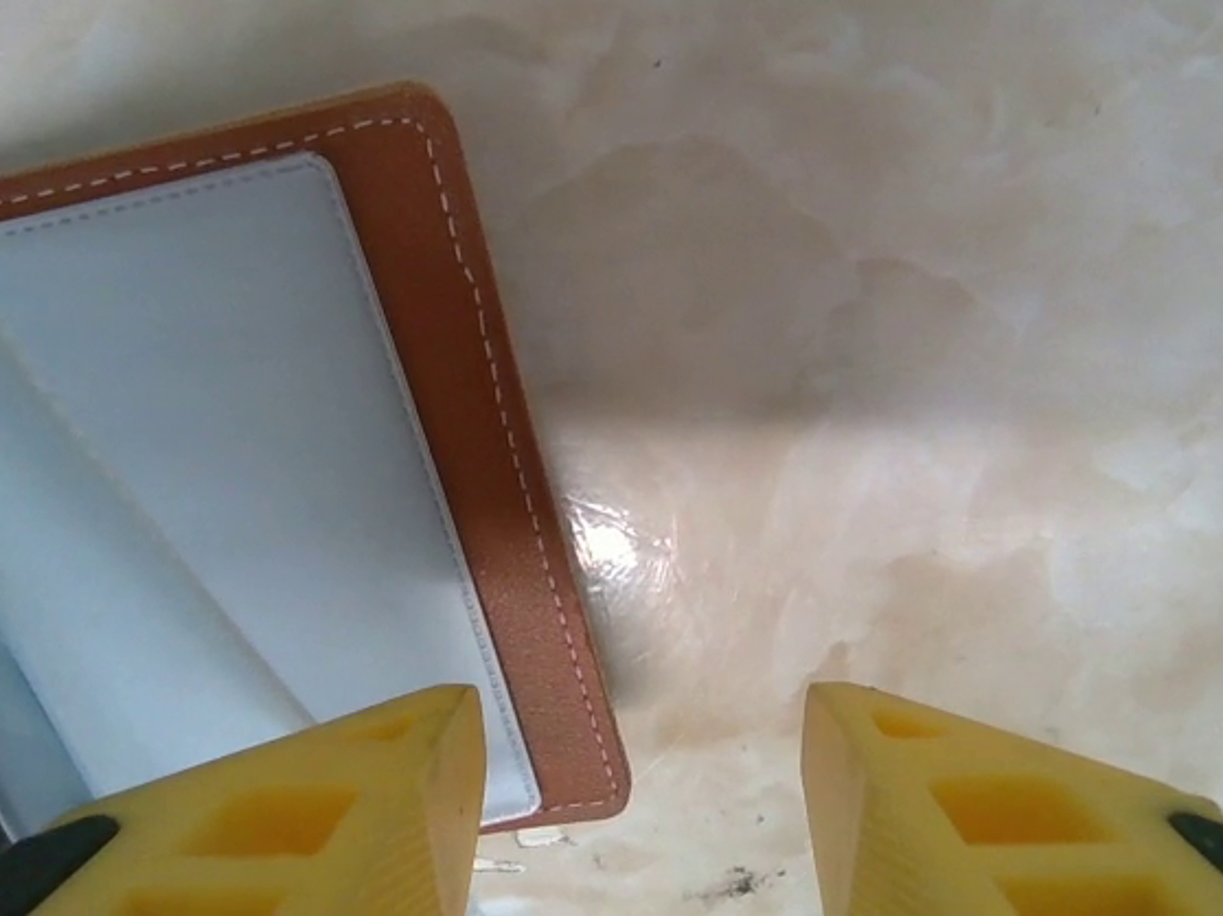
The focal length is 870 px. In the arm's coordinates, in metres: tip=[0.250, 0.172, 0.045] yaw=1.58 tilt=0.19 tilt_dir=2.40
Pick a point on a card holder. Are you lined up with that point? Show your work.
Card holder: pixel (237, 325)
Where the gripper would land: (609, 553)
Offset right in the image ≈ -0.047 m
Offset up in the image ≈ 0.039 m
Image right, in the arm's axes = (cos(yaw), sin(yaw)) = (cos(1.58), sin(1.58)) = (-0.009, 1.000)
Image up, in the arm's axes = (-sin(yaw), cos(yaw)) = (-1.000, -0.009)
Move = offset right × image right + offset up × image up = -0.047 × (-0.009, 1.000) + 0.039 × (-1.000, -0.009) = (-0.039, -0.047) m
Goal = tip + move = (0.250, 0.172) + (-0.039, -0.047) = (0.211, 0.125) m
Distance to move = √((-0.039)² + (-0.047)²) = 0.061 m
Lined up (within 0.02 m)? 0.061 ≥ 0.02, so no
